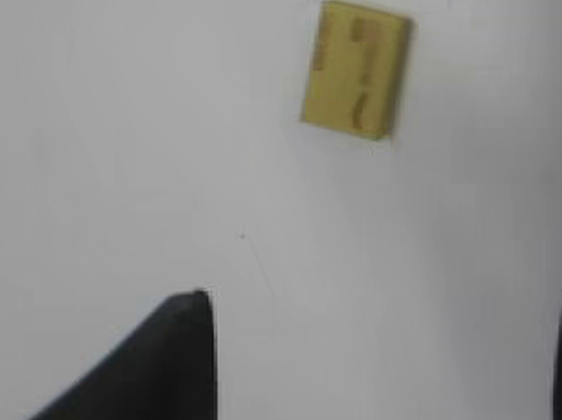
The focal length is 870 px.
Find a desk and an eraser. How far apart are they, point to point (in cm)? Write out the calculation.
Desk: at (380, 334), depth ≈ 23.0 cm
Eraser: at (357, 69), depth ≈ 21.3 cm
Gap across the image ≈ 6.9 cm
Depth gap = 23.0 - 21.3 = 1.7 cm
Total distance = √(gap across the image² + depth gap²) = √(6.9² + 1.7²) = 7.1 cm
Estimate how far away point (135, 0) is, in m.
0.234
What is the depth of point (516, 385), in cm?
22.4
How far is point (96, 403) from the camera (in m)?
0.088
